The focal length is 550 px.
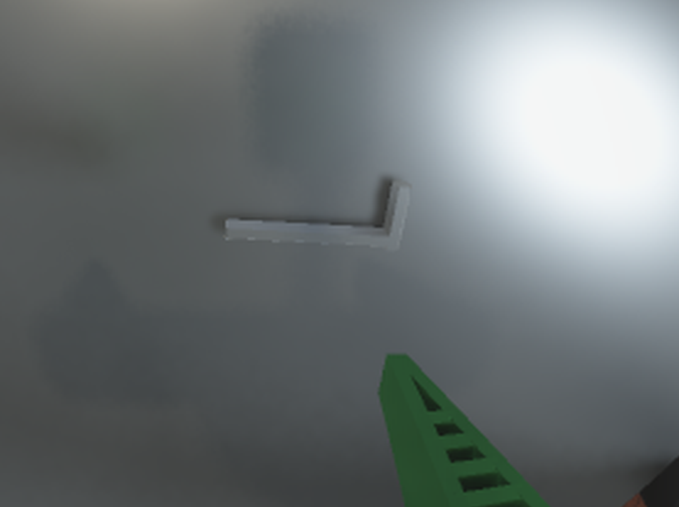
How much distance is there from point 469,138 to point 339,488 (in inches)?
7.10

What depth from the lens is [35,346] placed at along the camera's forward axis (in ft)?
0.618

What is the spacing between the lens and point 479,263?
0.206 metres

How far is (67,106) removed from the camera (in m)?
0.148

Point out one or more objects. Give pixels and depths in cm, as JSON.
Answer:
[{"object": "hex key", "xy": [332, 233], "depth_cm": 18.0}]

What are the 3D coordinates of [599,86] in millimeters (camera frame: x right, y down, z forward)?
(96, -58, 179)

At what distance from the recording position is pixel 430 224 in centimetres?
19.3

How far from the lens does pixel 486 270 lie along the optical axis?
20.8 centimetres

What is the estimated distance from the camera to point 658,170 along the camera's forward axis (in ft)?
0.664

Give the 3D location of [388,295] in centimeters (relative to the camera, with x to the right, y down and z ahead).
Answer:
(1.8, 1.5, 20.5)

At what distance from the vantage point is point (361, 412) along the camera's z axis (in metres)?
0.234

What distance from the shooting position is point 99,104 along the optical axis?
150 mm
